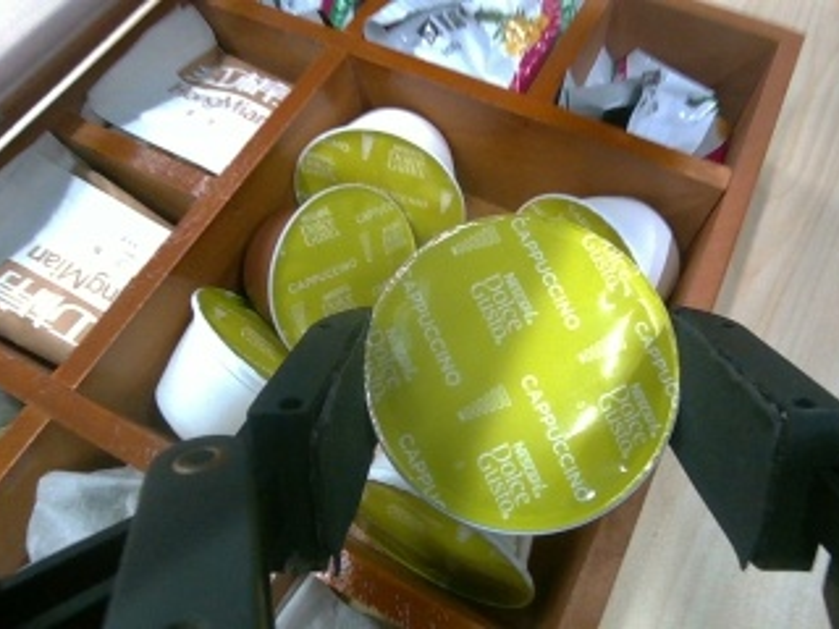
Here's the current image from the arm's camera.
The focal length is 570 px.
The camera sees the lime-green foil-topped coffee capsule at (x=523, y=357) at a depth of 3.3 in.
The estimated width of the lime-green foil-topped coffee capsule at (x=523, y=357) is 1.8 in.
